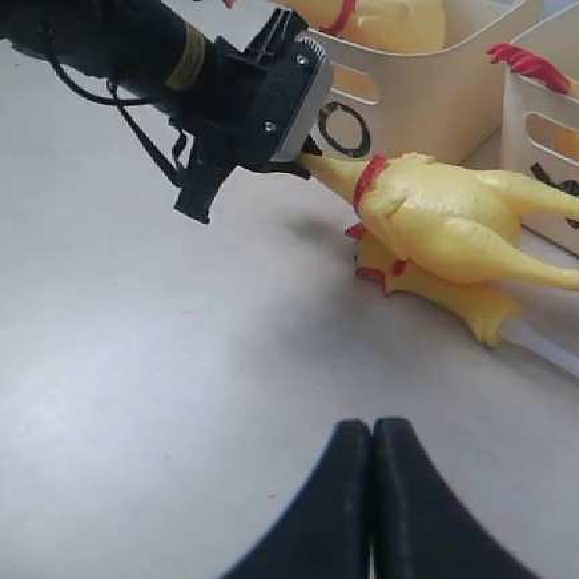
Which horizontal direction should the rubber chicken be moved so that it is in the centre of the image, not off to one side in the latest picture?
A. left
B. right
A
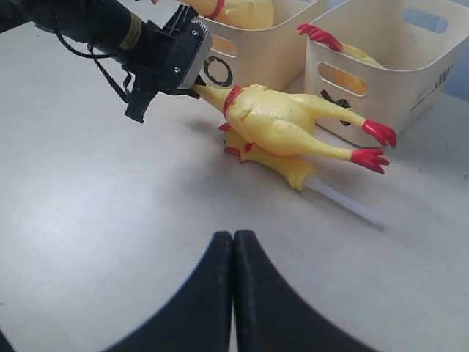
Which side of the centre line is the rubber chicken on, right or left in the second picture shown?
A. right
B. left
A
